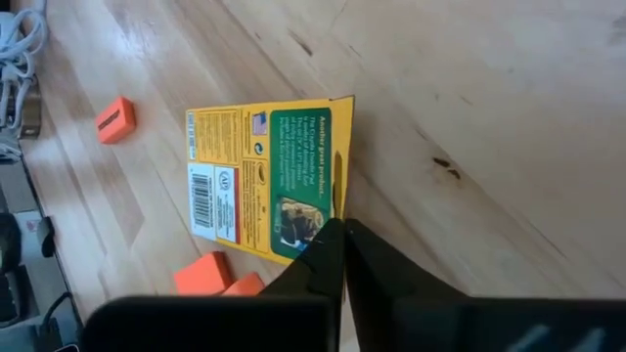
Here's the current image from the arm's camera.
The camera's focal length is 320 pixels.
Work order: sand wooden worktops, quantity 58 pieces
Find the depth of the spot at pixel 217,68. Measure in cm. Answer in a sentence.
In camera coordinates, the spot at pixel 217,68 has a depth of 17.0 centimetres.

How far is the spot at pixel 179,112 away from the spot at pixel 482,264? Measure in cm. Answer in a sentence.
The spot at pixel 179,112 and the spot at pixel 482,264 are 18.1 centimetres apart.

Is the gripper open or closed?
Closed, or nearly so

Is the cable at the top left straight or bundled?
Bundled up

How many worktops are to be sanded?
The work order lists 58 pieces.

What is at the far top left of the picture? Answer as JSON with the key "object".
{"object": "white cable"}

